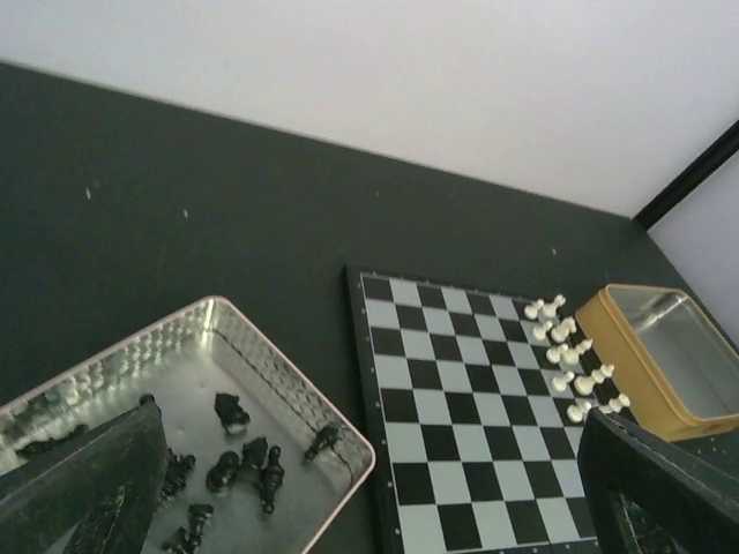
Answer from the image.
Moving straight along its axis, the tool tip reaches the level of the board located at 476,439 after 8.6 inches.
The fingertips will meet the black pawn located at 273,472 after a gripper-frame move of 2.7 inches to the left, 7.0 inches down and 5.7 inches forward.
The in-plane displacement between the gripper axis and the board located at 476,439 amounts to 3.4 inches to the right and 8.6 inches down.
